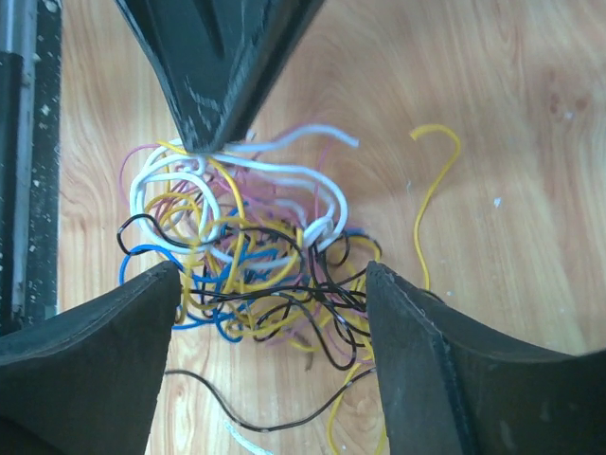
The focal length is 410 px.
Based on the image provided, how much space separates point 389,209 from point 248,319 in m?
0.086

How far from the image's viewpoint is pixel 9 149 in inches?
9.81

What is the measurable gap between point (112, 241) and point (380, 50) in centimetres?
17.8

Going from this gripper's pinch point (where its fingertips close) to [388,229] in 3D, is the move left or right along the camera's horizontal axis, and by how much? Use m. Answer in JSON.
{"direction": "right", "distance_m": 0.053}

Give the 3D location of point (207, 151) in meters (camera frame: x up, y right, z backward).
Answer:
(0.024, -0.031, -0.129)

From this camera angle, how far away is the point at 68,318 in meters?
0.090

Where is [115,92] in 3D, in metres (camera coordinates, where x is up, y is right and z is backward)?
(0.082, -0.114, -0.239)

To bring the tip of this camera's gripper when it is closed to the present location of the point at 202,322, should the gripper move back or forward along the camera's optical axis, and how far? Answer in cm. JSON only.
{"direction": "forward", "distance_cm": 5.1}

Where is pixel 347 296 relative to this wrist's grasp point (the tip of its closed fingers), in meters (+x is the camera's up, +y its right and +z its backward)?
(-0.015, 0.034, -0.043)

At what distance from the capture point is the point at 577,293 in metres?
0.178

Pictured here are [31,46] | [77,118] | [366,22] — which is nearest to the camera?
[366,22]

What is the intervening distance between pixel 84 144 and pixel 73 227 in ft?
0.167

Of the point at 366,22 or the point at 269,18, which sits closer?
the point at 269,18

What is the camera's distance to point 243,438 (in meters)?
0.192

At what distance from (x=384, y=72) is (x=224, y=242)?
0.392ft

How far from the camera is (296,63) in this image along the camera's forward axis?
22.0cm

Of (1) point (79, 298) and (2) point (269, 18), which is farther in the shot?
(1) point (79, 298)

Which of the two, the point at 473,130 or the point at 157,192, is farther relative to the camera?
the point at 157,192

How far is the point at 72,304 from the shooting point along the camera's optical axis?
0.725 feet

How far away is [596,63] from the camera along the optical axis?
192 mm

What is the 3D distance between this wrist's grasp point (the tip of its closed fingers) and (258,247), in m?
0.039

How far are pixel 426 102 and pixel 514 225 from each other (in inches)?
2.82

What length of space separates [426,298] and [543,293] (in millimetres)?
101

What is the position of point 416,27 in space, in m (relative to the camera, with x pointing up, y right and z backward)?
(0.103, 0.058, -0.211)

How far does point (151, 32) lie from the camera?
114mm

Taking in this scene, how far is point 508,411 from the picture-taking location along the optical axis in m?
0.055

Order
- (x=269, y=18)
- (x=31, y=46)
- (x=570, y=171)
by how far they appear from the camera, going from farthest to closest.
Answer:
(x=31, y=46), (x=570, y=171), (x=269, y=18)
